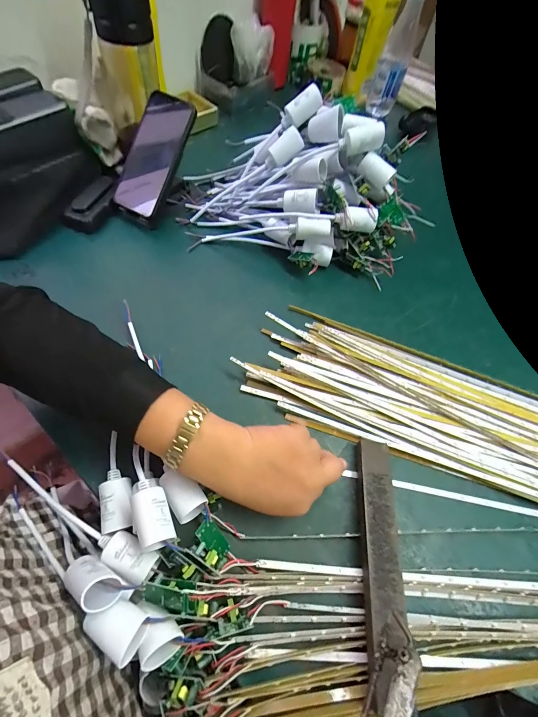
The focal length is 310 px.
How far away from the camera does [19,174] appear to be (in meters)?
0.434

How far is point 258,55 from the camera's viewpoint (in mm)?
638

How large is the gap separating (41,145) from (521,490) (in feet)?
2.366

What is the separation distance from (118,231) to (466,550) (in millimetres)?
589

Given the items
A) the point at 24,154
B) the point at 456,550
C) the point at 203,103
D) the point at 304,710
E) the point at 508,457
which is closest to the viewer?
the point at 304,710

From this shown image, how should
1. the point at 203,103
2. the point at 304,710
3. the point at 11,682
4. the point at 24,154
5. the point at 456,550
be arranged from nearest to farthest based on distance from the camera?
the point at 11,682, the point at 304,710, the point at 456,550, the point at 24,154, the point at 203,103

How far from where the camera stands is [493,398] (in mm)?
386

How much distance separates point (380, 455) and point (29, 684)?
1.016 ft

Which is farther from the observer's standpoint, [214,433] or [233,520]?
[233,520]

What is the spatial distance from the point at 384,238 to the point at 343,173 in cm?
10.3

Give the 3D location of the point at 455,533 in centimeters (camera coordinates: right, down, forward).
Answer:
(18.4, 17.5, 30.8)

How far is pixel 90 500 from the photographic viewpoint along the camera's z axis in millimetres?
410

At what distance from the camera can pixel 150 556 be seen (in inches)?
9.54

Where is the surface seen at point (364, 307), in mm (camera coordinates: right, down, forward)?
(129, -66, 444)

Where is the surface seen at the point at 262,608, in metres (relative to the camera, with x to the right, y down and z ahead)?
(-0.006, 0.211, 0.248)

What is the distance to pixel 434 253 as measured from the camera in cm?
52.3

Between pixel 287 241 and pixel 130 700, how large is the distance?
0.523 metres

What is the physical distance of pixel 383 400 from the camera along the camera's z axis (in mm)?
363

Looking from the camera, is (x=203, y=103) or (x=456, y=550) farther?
(x=203, y=103)

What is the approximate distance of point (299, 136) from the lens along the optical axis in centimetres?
44.1

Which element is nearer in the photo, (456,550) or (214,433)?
(214,433)

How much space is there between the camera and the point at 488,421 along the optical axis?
365 mm

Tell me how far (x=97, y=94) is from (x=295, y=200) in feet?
1.073
